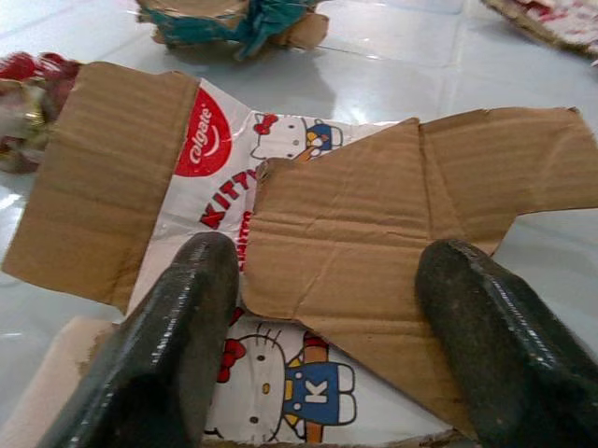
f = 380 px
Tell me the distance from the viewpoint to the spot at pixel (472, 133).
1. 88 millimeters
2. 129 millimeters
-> 2
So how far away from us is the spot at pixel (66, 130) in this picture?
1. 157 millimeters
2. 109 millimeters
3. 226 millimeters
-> 2
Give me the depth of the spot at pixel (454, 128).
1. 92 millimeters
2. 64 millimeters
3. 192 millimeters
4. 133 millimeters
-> 4
